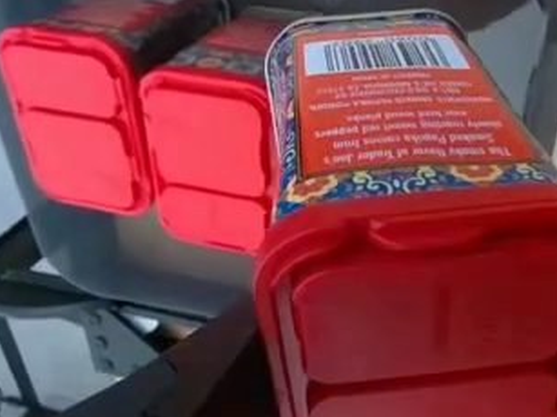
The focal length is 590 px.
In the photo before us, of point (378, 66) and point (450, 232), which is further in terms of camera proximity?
point (378, 66)

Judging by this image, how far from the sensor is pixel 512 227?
6.8 centimetres

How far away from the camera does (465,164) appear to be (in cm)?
7.6

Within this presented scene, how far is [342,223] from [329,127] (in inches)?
0.94

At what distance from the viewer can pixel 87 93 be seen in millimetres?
190

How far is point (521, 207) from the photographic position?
0.07 meters

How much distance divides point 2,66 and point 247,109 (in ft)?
0.27

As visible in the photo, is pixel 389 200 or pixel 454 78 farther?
pixel 454 78

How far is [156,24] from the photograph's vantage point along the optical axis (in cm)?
19.8

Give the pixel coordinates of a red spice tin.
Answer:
[410,243]

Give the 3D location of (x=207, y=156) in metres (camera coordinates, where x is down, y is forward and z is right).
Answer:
(-0.016, 0.187, -0.021)

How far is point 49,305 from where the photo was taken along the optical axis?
1.108 feet

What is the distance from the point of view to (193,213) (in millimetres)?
202

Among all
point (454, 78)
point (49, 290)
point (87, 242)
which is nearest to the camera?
point (454, 78)

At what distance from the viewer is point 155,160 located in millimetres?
195

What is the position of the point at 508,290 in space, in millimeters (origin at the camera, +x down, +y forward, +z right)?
(10, 71, 29)

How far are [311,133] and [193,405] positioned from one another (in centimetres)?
4.3

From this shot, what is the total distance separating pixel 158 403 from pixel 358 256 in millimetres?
27
